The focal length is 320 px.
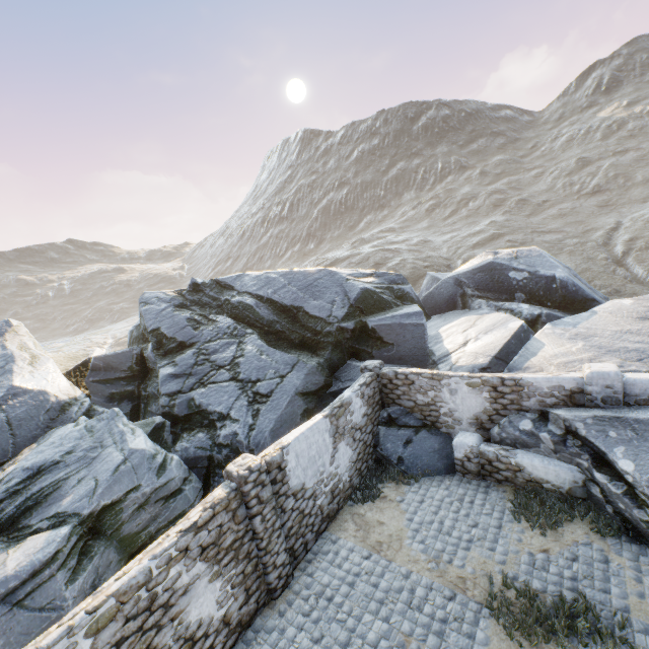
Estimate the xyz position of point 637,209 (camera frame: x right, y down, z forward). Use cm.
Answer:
(3444, -1267, 3572)

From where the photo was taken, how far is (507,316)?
1402cm

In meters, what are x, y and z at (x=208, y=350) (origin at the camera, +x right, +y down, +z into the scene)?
(-4.89, 1.09, 13.67)

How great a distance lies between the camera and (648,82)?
65625 millimetres

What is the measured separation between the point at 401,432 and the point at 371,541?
354cm

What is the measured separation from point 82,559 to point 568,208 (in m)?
54.7

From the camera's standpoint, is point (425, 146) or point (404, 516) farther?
point (425, 146)

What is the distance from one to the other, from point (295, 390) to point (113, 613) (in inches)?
282

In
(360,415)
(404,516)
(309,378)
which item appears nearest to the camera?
(404,516)

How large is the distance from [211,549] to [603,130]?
266 feet

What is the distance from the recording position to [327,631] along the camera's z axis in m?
6.55

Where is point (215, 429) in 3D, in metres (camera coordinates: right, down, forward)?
(-3.74, 3.60, 11.14)

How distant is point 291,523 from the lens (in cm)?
794

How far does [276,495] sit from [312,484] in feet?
4.39

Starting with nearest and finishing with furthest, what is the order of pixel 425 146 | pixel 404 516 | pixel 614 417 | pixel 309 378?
1. pixel 614 417
2. pixel 404 516
3. pixel 309 378
4. pixel 425 146

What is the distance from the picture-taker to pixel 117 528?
27.5 ft

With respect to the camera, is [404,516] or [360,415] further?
[360,415]

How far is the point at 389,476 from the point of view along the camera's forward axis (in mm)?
10297

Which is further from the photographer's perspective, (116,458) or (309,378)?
(309,378)

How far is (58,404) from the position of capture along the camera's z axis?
1224 centimetres

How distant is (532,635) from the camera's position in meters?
5.86

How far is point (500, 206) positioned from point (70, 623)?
192 ft

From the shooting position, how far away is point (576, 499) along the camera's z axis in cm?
822
